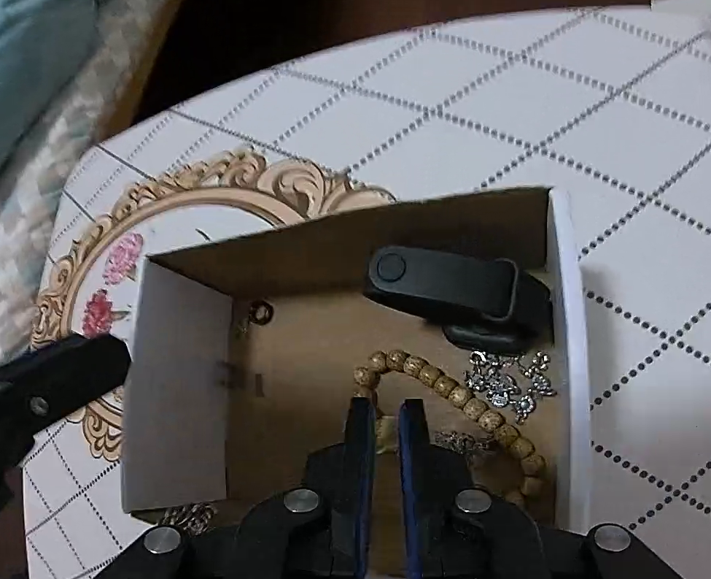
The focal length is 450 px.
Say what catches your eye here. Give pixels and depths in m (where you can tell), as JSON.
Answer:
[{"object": "open cardboard box", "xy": [182, 378], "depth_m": 0.206}, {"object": "black watch band", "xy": [445, 288]}, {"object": "silver charm chain", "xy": [508, 378]}, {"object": "wooden bead bracelet", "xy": [445, 386]}, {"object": "small ring", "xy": [259, 312]}, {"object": "round table", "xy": [678, 210], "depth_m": 0.171}]

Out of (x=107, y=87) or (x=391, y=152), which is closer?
(x=391, y=152)

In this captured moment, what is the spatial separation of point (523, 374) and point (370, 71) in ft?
0.67

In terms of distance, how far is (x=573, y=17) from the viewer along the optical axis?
21.9 cm

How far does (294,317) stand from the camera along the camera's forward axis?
9.17 inches

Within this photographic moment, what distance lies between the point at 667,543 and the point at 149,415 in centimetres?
23.7

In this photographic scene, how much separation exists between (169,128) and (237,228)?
0.14 m

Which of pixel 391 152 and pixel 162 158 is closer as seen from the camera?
pixel 391 152

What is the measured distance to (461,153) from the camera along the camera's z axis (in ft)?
0.73

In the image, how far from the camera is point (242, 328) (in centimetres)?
24.3

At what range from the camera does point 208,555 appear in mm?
68

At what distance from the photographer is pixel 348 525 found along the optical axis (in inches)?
2.91

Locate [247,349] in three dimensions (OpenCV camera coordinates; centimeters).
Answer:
(-5.9, 3.2, 23.9)

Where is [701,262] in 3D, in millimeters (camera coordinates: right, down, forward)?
(157, -13, 161)

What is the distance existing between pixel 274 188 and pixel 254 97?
0.287 ft

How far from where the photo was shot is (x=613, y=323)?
0.566ft

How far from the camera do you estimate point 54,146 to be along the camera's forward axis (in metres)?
0.42

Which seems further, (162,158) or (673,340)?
(162,158)
